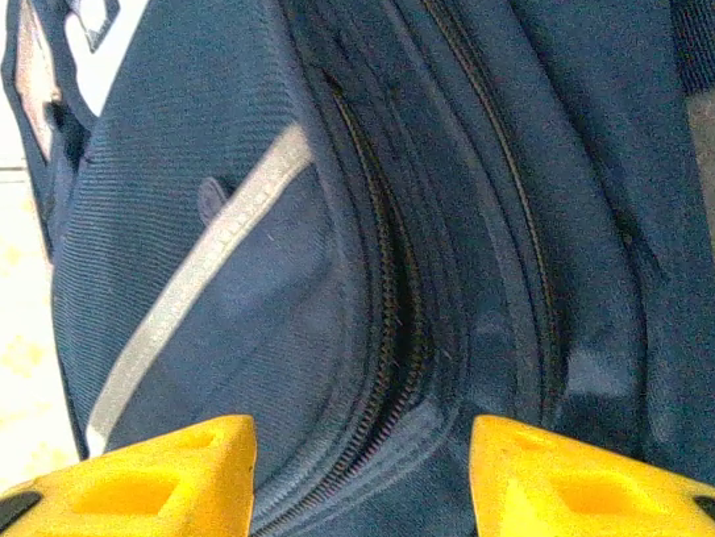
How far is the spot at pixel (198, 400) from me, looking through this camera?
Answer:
Estimated at 14 cm.
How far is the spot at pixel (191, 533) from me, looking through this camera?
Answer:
Estimated at 6 cm.
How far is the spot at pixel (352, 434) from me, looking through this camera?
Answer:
Estimated at 11 cm.
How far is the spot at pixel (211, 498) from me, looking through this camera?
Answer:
Estimated at 7 cm.
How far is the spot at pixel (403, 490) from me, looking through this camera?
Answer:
Estimated at 12 cm.
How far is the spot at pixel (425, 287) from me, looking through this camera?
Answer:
Estimated at 11 cm.
